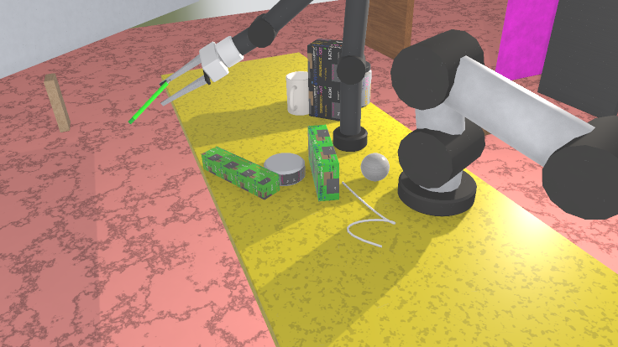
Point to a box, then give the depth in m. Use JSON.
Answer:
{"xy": [323, 163], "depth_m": 0.861}

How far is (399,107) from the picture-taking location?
2.901 m

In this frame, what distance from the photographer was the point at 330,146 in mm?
916

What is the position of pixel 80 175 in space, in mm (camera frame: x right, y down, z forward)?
(-1156, 10, 2310)

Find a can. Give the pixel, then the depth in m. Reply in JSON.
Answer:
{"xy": [286, 168], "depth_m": 0.943}

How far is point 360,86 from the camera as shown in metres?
1.008

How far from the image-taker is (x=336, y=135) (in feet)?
3.489

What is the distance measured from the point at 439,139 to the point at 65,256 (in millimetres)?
1583

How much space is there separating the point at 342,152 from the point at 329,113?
0.182m

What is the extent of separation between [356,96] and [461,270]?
439 millimetres

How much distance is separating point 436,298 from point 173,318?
1.078 metres

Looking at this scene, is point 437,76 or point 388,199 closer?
point 437,76

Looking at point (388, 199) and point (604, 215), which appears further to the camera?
point (388, 199)

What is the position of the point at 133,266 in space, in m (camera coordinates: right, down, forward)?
(-0.660, 0.348, 1.731)

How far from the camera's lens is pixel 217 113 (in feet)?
4.173

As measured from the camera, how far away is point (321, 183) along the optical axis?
0.879 m

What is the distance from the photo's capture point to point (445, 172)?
0.798 meters

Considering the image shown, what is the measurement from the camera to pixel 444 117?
789 millimetres

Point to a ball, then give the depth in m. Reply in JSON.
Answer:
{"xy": [374, 167], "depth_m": 0.921}

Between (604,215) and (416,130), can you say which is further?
(416,130)
